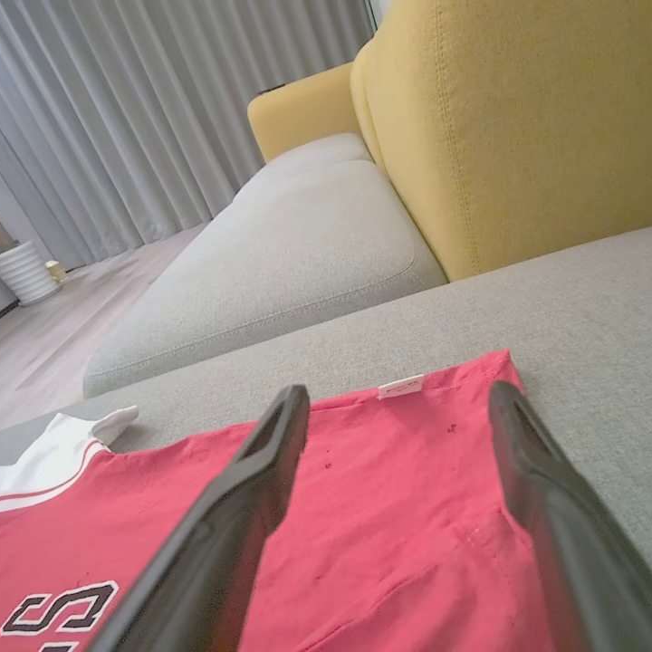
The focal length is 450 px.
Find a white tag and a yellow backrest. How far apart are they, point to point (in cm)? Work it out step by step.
White tag: pixel (406, 386), depth ~ 26.9 cm
Yellow backrest: pixel (526, 100), depth ~ 45.1 cm
Offset in the image plane ~ 30.9 cm
Depth offset = 45.1 - 26.9 = 18.2 cm
Distance = sqrt(offset in the image plane**2 + depth offset**2) = sqrt(30.9**2 + 18.2**2) = 35.9 cm
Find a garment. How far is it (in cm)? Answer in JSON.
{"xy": [397, 567], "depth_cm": 18.4}
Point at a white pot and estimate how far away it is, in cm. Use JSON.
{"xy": [19, 268], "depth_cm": 292.0}
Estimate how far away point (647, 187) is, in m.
0.51
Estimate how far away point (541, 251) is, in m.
0.54
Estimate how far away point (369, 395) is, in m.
0.28
